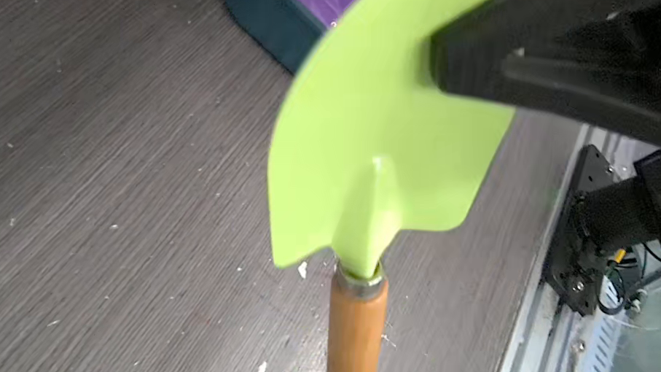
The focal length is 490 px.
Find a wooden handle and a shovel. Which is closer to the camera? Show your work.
Wooden handle: at (358, 298), depth ≈ 16.8 cm
Shovel: at (382, 149), depth ≈ 13.2 cm
Comparison: 13.2 < 16.8
Closer to the camera: shovel
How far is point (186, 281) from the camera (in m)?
0.30
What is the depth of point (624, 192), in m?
0.47
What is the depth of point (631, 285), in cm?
52.1
